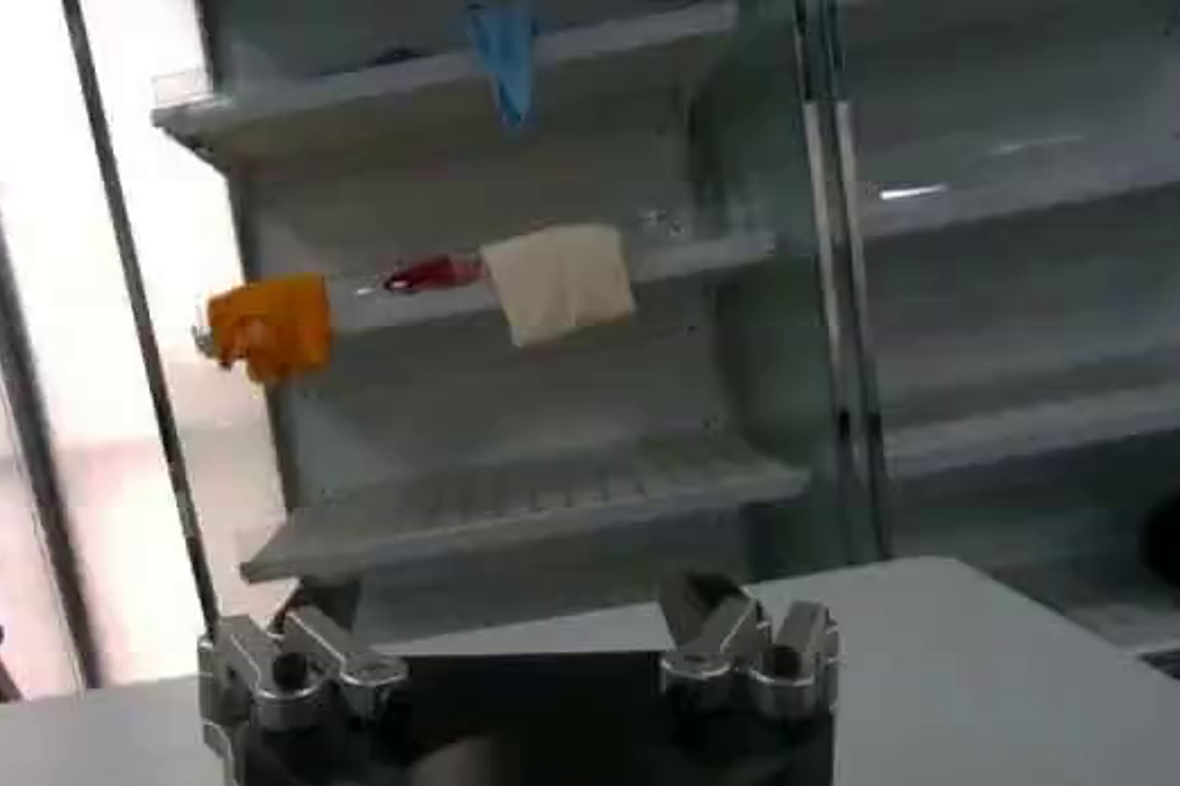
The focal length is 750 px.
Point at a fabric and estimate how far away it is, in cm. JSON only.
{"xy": [558, 268], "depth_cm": 112.0}
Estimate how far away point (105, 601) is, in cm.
187.3
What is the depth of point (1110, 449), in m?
1.435
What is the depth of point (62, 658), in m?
1.922
